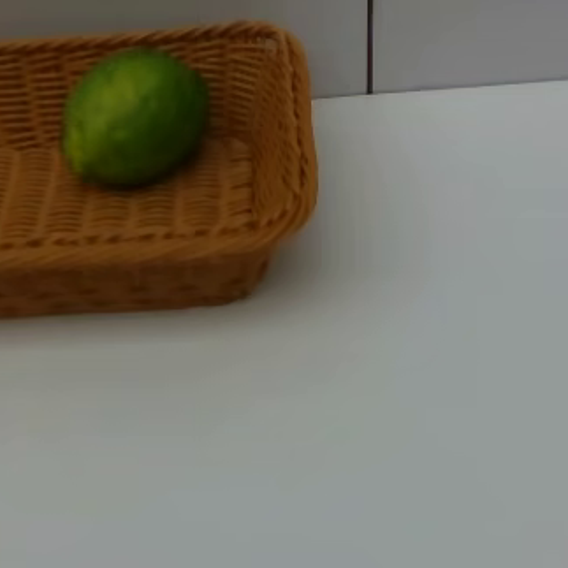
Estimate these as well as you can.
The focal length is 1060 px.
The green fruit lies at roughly 57.4 cm from the camera.
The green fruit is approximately 7.8 cm in width.
